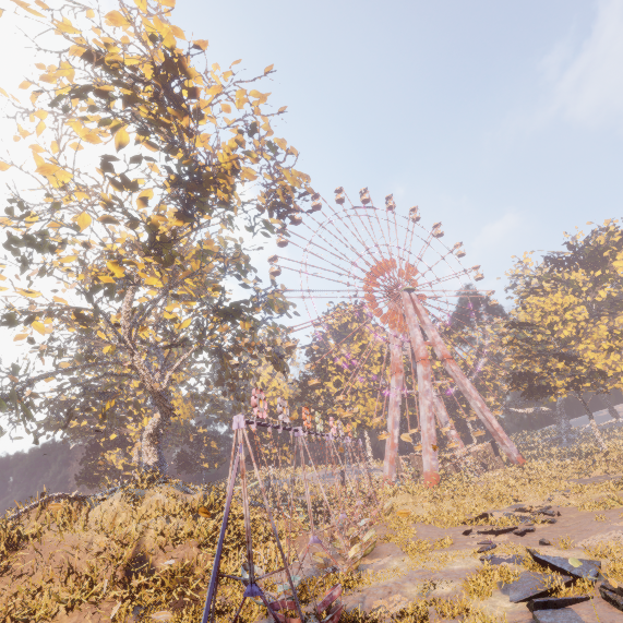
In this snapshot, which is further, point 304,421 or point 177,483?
point 177,483

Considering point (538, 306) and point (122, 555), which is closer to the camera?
point (122, 555)

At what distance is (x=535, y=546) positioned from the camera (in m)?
14.8

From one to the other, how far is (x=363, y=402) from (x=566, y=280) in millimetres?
34596

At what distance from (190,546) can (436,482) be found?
30375mm

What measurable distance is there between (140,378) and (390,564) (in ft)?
60.1

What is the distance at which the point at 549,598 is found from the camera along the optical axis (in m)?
9.52

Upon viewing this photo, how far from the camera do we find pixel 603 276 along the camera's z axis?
52608mm

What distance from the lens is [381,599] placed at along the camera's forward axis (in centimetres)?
1207

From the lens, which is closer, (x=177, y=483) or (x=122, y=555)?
(x=122, y=555)

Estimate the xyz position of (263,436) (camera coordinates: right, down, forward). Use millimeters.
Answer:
(-7726, 20020, 54771)

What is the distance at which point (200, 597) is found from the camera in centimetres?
1462

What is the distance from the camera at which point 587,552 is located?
1244 centimetres

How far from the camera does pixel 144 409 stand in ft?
150

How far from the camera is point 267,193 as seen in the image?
23.4m

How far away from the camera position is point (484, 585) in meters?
11.2

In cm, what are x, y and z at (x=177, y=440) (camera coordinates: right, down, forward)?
(-2462, 2363, 6245)

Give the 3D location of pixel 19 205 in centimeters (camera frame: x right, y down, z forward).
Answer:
(-1741, -626, 2030)

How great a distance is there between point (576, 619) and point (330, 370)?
1930 inches

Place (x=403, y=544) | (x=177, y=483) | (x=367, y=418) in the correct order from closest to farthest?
(x=403, y=544), (x=177, y=483), (x=367, y=418)

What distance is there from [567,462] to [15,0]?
54701 mm

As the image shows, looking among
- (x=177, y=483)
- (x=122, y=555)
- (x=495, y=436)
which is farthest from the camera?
(x=495, y=436)

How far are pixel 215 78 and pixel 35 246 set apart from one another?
44.6 feet
